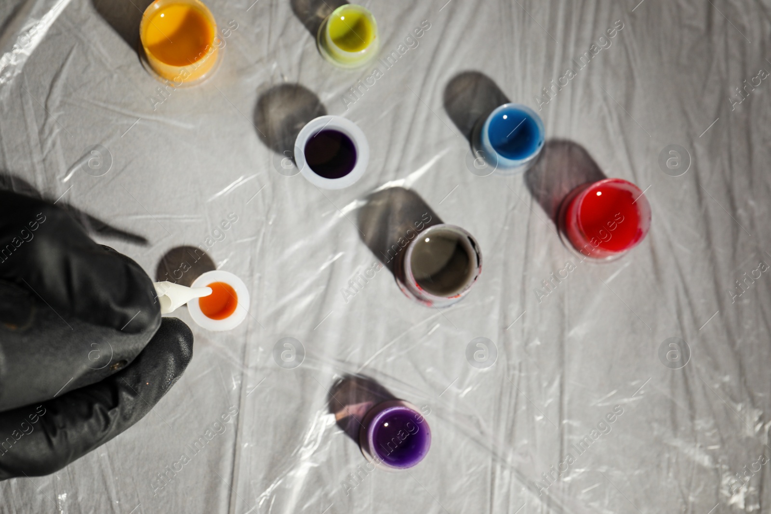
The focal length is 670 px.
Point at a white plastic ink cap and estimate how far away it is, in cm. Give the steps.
Location: (335, 160)
Opposite edges: (302, 127), (361, 177)
Size in pixels = √((361 − 302)² + (177 − 127)²) = 77 px
Real size ≈ 1.5 cm
Distance = focal length × real size ÷ size in pixels = 670 × 1.5 ÷ 77 = 13.1 cm
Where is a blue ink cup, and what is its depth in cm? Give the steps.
Location: (511, 138)
Opposite edges: (489, 164), (533, 110)
Size in pixels = √((533 − 489)² + (164 − 110)²) = 70 px
Real size ≈ 1.4 cm
Distance = focal length × real size ÷ size in pixels = 670 × 1.4 ÷ 70 = 13.4 cm
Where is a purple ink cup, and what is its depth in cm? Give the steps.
Location: (395, 435)
Opposite edges: (362, 425), (430, 446)
Size in pixels = √((430 − 362)² + (446 − 425)²) = 71 px
Real size ≈ 1.4 cm
Distance = focal length × real size ÷ size in pixels = 670 × 1.4 ÷ 71 = 13.2 cm
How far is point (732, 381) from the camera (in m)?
0.14
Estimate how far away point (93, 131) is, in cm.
13.4
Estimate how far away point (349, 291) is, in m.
0.13
